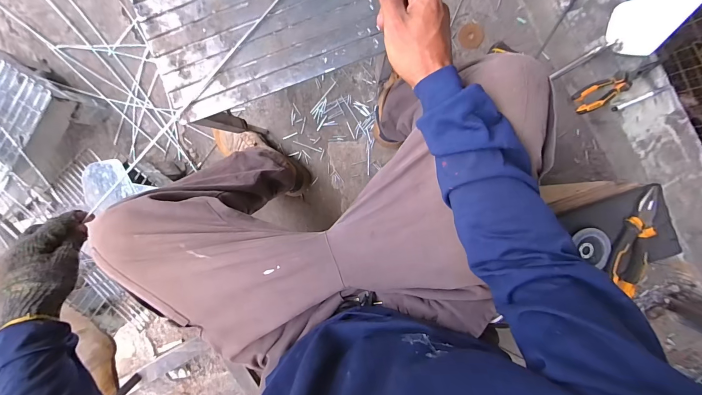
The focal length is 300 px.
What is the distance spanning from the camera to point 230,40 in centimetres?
43.3

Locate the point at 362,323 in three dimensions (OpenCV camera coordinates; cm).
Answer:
(1.5, 16.3, 39.1)

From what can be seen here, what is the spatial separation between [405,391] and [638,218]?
54.6 cm

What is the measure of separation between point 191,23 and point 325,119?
43.0cm

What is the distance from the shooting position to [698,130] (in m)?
0.735

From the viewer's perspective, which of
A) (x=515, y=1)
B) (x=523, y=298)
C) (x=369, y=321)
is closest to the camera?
(x=523, y=298)

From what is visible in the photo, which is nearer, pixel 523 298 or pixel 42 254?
pixel 523 298

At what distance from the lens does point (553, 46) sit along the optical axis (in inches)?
30.10

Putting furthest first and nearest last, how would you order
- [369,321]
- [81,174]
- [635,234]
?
[81,174]
[635,234]
[369,321]

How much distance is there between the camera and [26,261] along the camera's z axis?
0.384 meters

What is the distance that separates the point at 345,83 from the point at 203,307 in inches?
25.07

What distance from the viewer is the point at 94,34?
808 millimetres

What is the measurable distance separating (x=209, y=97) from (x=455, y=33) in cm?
66.1

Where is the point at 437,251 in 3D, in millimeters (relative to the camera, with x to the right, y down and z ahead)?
(112, 70, 396)

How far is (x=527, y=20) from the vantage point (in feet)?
2.562

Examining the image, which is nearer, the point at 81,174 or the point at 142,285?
the point at 142,285

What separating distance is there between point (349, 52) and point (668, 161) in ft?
2.760

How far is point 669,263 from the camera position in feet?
2.695

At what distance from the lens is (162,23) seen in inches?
17.04

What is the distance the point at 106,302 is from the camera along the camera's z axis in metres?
0.715

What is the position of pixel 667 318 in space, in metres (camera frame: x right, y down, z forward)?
(0.854, 0.327, 0.825)

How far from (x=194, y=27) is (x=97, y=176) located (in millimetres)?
458
